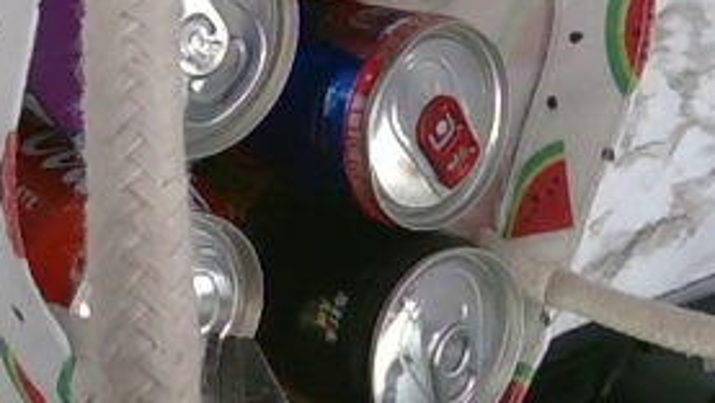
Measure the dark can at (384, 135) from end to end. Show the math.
True span ≈ 4.7 cm
Endpoints: (358, 204), (431, 16)
Span in pixels = sqrt((431 - 358)^2 + (204 - 16)^2) = 202 px
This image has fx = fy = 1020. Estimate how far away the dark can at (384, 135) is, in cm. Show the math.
Distance from the camera = focal length * true span / span in pixels = 1020 * 4.7 / 202 = 23.7 cm
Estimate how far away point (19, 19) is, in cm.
17.4
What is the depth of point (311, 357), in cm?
25.1
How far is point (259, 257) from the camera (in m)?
0.26
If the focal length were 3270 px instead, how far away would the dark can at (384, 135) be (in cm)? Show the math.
Distance from the camera = focal length * true span / span in pixels = 3270 * 4.7 / 202 = 76.1 cm
